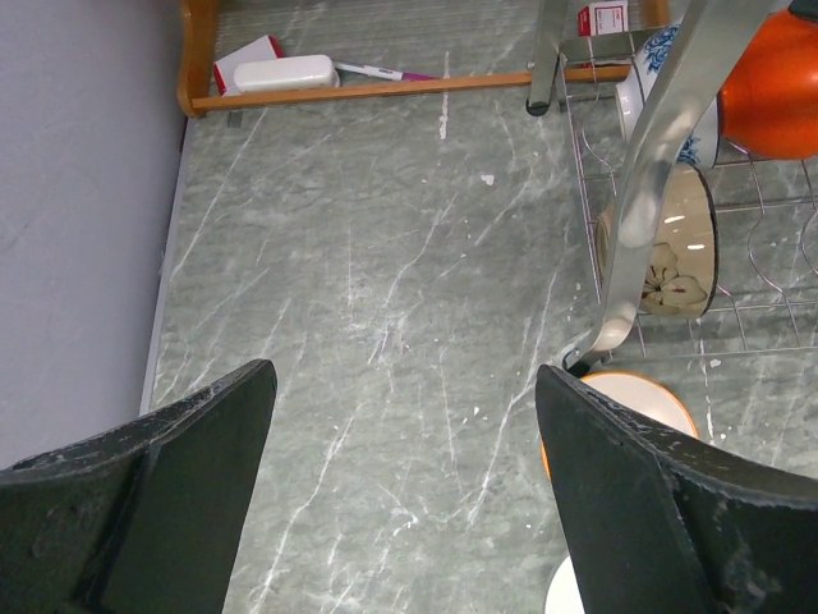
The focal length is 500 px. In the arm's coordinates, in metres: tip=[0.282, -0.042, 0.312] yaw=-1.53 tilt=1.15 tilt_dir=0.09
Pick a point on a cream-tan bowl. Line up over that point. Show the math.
Cream-tan bowl: at (683, 271)
Where the gripper would land: (449, 426)
Offset right in the image: about 0.156 m
Offset up in the image: about 0.091 m
Image right, in the arm's axes = (cos(yaw), sin(yaw)) = (cos(-1.53), sin(-1.53)) = (0.041, -0.999)
Image up, in the arm's axes = (-sin(yaw), cos(yaw)) = (0.999, 0.041)
Move = offset right * image right + offset up * image up = 0.156 * (0.041, -0.999) + 0.091 * (0.999, 0.041) = (0.097, -0.152) m
Target = tip + move = (0.282, -0.042) + (0.097, -0.152) = (0.379, -0.194) m
Length of the move = sqrt(0.097^2 + (-0.152)^2) = 0.180 m
Lined up to begin with (within 0.02 m)? 0.180 >= 0.02, so no
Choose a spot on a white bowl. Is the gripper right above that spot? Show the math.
White bowl: at (699, 150)
Where the gripper would land: (449, 426)
Offset right in the image: about 0.188 m
Offset up in the image: about 0.189 m
Image right, in the arm's axes = (cos(yaw), sin(yaw)) = (cos(-1.53), sin(-1.53)) = (0.041, -0.999)
Image up, in the arm's axes = (-sin(yaw), cos(yaw)) = (0.999, 0.041)
Move = offset right * image right + offset up * image up = 0.188 * (0.041, -0.999) + 0.189 * (0.999, 0.041) = (0.197, -0.180) m
Target = tip + move = (0.282, -0.042) + (0.197, -0.180) = (0.479, -0.222) m
Length of the move = sqrt(0.197^2 + (-0.180)^2) = 0.267 m
Lined up (within 0.02 m)? 0.267 >= 0.02, so no
